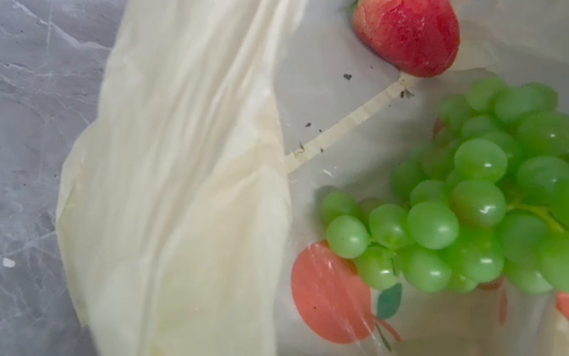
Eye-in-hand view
Tell me how far into the scene the point at column 323, row 218 sits, measured from the camera. (Unit: inches) Tell me briefly.
Close to 8.1 inches.
Relative to the point at column 33, row 225, how far back does the point at column 434, row 100 sit (inches)? Tell me briefly.
The point at column 434, row 100 is farther by 3.8 inches.
Check: the point at column 79, row 81 nearer than 4 inches to camera?
no
